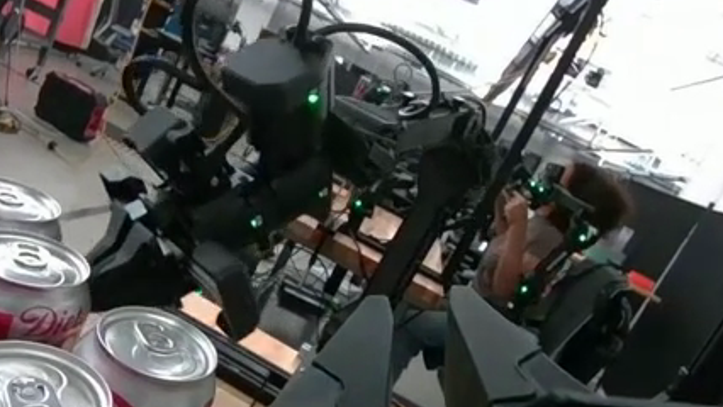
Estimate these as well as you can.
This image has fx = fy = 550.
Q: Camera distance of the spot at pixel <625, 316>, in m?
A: 2.22 meters
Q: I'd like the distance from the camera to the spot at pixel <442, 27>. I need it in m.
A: 5.25 meters
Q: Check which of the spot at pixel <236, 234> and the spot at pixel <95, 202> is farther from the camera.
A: the spot at pixel <95, 202>
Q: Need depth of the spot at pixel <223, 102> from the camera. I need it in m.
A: 0.34 meters
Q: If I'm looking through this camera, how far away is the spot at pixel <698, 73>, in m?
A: 4.77 meters
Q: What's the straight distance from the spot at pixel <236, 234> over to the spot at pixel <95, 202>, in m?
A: 3.35 meters
